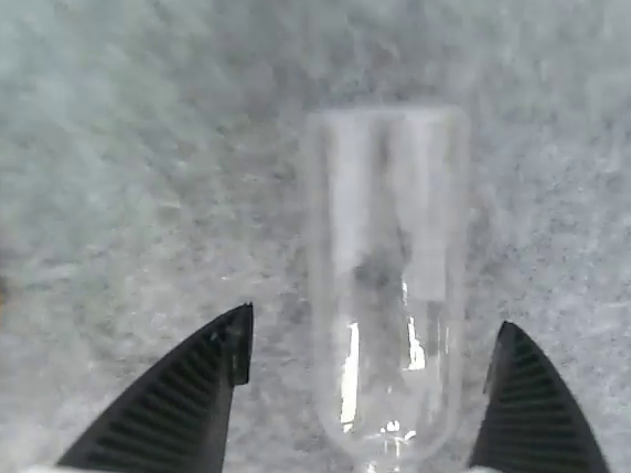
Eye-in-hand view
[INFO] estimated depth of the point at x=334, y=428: 17.2 cm
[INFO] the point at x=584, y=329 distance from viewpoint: 15.6 cm
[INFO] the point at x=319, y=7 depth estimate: 14.7 cm
